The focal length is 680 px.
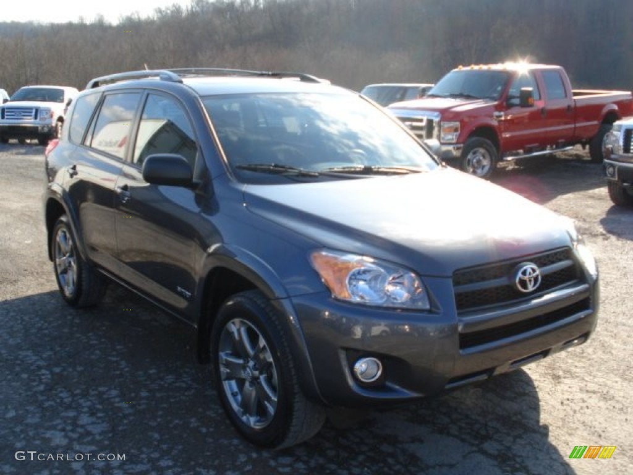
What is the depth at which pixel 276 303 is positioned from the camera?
302 cm

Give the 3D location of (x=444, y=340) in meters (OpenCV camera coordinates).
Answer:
(0.53, 0.43, 2.83)

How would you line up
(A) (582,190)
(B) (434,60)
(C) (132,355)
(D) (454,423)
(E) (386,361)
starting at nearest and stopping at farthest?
(E) (386,361), (D) (454,423), (C) (132,355), (A) (582,190), (B) (434,60)

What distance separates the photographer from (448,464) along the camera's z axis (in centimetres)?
315

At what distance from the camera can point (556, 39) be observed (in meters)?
58.1

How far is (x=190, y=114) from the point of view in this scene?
3.98 m

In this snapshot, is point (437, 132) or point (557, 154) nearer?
point (437, 132)

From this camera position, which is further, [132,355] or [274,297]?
[132,355]

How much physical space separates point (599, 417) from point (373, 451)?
1269 mm

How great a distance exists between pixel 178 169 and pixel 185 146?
1.42 feet

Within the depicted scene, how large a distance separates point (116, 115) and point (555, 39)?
2353 inches

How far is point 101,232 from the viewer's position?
15.7 feet

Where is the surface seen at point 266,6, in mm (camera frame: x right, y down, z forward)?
(-5709, -26490, 77688)

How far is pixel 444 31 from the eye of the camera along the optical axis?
62688mm

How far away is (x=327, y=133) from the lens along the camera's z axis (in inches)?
166

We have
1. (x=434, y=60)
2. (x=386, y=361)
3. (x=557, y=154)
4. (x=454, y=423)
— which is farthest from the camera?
(x=434, y=60)

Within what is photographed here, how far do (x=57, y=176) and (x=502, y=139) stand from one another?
818 centimetres

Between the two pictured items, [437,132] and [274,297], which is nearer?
[274,297]

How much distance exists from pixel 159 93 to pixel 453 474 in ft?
9.49

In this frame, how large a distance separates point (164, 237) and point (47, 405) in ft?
3.70

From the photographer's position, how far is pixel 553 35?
191ft

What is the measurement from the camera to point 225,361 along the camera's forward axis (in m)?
3.46

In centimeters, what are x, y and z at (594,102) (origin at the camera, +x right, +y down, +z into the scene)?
(544, -264, 1326)
